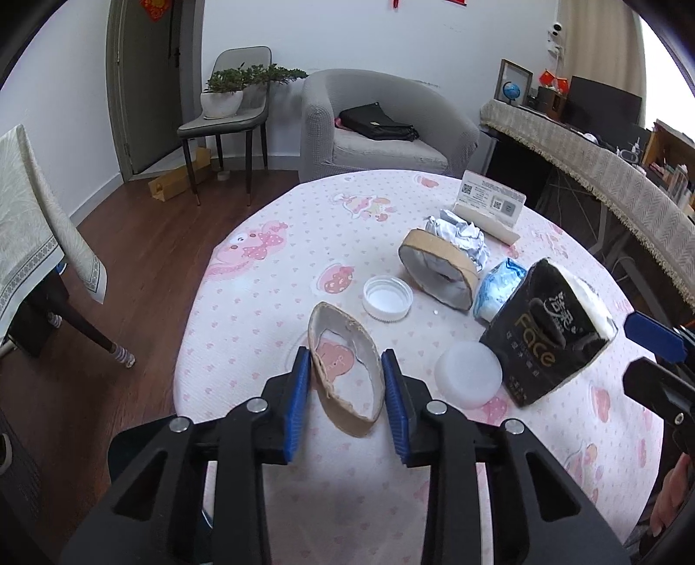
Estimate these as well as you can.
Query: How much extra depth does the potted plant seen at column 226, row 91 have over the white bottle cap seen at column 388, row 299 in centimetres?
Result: About 71 cm.
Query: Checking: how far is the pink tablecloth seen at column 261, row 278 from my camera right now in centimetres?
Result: The camera is 17 cm from the pink tablecloth seen at column 261, row 278.
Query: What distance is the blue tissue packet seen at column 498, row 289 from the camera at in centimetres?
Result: Somewhere near 17 cm.
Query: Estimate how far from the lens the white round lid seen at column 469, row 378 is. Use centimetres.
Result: Looks like 13 cm.
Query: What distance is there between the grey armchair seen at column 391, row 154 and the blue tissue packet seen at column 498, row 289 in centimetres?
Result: Around 90 cm, point to point.
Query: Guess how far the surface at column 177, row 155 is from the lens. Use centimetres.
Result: 180 cm, roughly.
